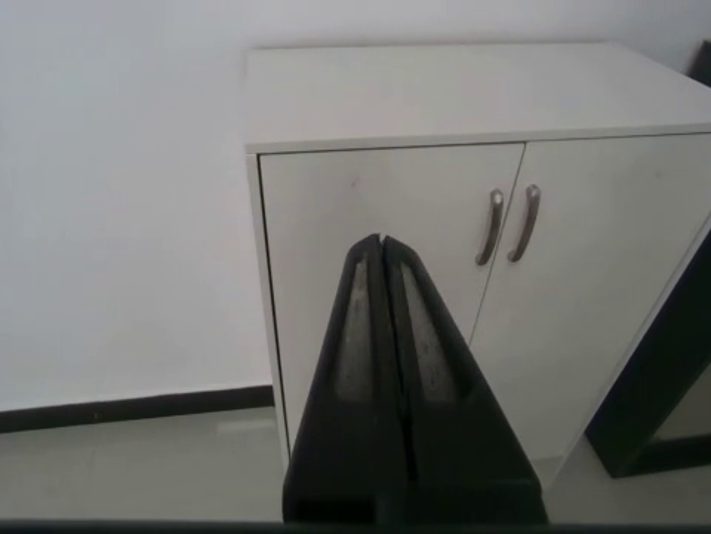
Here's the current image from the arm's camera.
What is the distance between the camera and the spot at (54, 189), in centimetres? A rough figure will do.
Estimated at 68 centimetres.
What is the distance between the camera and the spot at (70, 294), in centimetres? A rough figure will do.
Estimated at 80 centimetres.
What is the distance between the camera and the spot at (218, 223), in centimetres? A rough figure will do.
Estimated at 76 centimetres.
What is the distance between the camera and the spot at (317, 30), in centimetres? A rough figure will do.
Estimated at 61 centimetres.
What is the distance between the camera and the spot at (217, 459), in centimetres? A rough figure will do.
Estimated at 98 centimetres.
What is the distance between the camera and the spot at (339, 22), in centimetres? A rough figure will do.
Estimated at 61 centimetres.
